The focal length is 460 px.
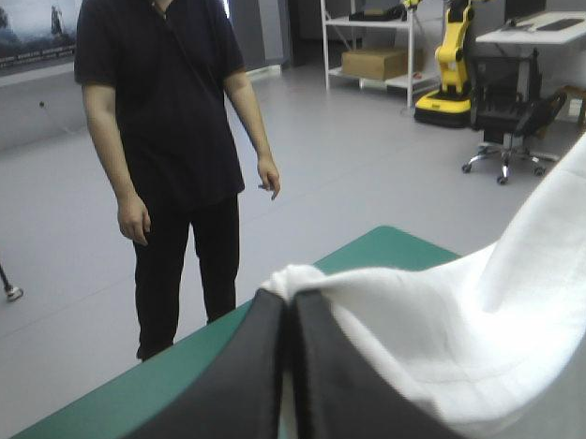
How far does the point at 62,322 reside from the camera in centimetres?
239.7

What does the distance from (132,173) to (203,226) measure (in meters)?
0.31

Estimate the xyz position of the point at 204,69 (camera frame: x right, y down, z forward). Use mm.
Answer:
(-244, -417, 1269)

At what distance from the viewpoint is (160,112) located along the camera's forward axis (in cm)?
123.8

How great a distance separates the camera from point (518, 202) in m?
2.82

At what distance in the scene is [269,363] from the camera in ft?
0.27

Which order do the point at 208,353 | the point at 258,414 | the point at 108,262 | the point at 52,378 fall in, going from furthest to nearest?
the point at 108,262 > the point at 52,378 > the point at 208,353 > the point at 258,414

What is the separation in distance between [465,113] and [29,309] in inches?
131.95

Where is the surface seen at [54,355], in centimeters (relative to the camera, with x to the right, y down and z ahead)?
(-110.7, 63.1, 219.6)

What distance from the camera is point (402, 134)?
405.9 centimetres

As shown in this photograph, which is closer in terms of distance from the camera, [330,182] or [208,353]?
[208,353]

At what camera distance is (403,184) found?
126.77 inches

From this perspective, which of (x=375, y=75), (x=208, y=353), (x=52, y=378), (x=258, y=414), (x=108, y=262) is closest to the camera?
(x=258, y=414)

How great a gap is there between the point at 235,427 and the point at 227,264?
63.05 inches

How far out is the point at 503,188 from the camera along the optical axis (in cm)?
298.1

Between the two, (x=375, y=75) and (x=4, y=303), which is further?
(x=375, y=75)

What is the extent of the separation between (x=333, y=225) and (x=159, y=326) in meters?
1.47

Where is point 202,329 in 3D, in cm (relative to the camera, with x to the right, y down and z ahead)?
(-18.6, 22.7, 97.1)

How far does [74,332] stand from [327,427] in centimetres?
254.9

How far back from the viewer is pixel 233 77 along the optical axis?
1369mm

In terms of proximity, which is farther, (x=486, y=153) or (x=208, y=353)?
(x=486, y=153)

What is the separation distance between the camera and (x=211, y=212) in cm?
148.9

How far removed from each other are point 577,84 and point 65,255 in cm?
345.4
